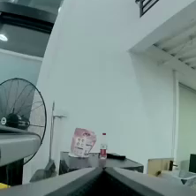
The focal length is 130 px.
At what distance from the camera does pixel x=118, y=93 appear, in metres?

1.85

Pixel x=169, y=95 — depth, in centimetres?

231

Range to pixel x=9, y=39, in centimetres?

179

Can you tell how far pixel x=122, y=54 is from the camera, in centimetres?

200

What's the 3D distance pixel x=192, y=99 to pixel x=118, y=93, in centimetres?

237

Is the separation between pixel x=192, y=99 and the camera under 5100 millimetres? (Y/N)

Y

